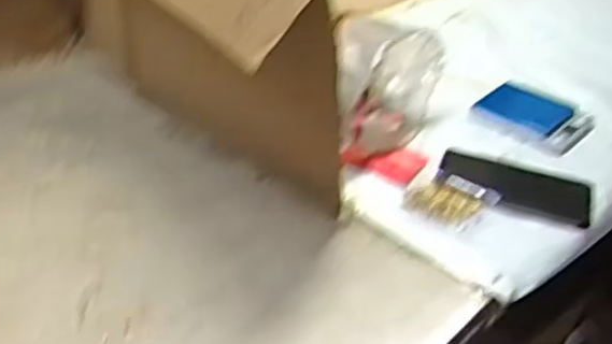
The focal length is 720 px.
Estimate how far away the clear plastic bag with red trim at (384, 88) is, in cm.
82.8
